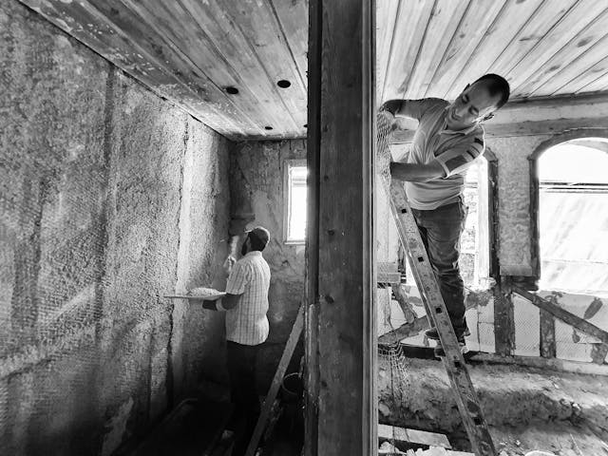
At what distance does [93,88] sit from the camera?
74.1 inches

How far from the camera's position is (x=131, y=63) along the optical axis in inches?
78.3

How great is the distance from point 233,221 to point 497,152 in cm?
329

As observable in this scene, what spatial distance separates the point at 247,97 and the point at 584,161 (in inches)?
208

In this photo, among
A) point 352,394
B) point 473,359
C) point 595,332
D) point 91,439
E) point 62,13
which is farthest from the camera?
point 473,359

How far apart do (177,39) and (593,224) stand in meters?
6.71

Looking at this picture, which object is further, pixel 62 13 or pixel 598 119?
pixel 598 119

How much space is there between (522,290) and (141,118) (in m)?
4.03

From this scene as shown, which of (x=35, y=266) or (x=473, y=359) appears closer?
(x=35, y=266)

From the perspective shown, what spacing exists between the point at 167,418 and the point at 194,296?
48.6 inches

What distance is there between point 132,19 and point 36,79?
638 mm

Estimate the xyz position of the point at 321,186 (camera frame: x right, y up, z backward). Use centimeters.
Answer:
(5, 11, -71)

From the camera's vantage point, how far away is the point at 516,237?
2.93 meters

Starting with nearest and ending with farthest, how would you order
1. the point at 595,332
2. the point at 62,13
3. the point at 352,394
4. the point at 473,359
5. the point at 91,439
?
the point at 352,394
the point at 62,13
the point at 91,439
the point at 595,332
the point at 473,359

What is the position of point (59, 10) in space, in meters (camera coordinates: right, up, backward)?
(-1.34, 1.19, -1.50)

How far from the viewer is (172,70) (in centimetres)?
209

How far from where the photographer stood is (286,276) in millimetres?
3723

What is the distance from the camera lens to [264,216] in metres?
3.78

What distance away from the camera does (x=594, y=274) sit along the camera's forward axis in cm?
462

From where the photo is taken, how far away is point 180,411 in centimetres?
273

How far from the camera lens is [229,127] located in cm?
332

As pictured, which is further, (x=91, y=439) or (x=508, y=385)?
(x=508, y=385)

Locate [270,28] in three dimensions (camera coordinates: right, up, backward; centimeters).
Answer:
(-20, 120, -165)
